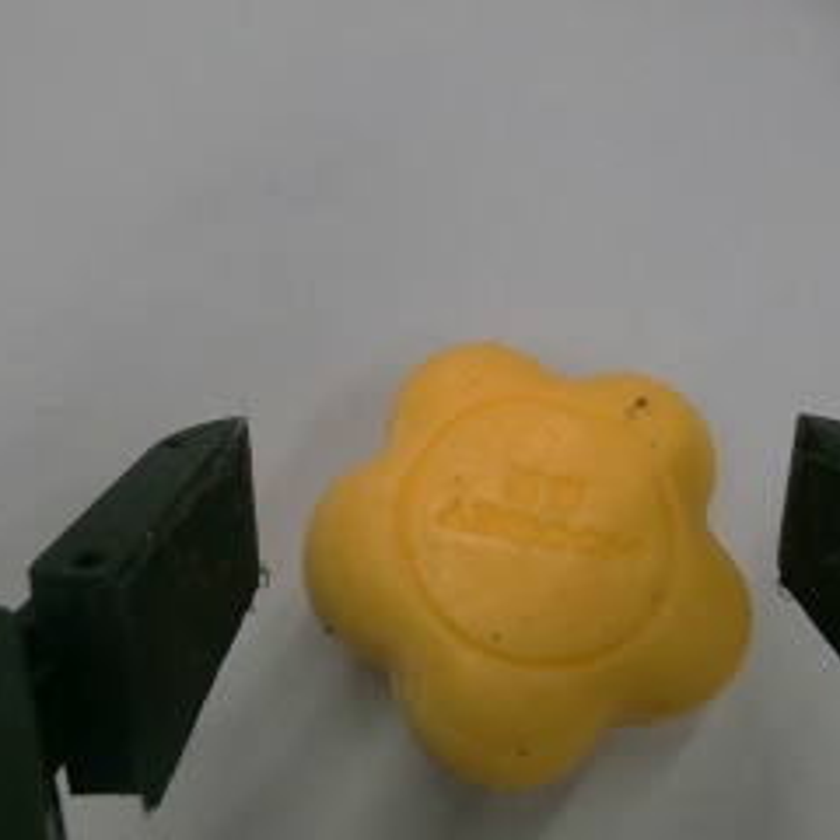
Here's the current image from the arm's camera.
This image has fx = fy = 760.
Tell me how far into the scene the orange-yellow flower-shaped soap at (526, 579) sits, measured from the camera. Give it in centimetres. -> Roughly 10.1 centimetres from the viewpoint.
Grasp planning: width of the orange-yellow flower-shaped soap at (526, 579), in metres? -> 0.060 metres, roughly.
